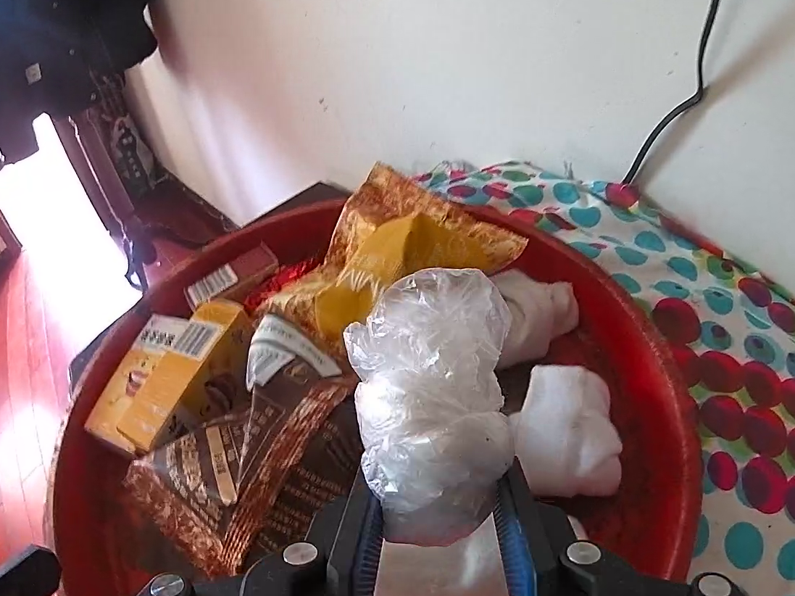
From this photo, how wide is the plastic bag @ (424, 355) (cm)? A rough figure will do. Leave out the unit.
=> 4
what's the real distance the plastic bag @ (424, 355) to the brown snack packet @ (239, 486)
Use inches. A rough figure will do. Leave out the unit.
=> 3
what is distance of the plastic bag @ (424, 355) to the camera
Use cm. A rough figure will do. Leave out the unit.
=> 11
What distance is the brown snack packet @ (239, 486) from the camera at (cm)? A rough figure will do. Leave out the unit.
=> 13
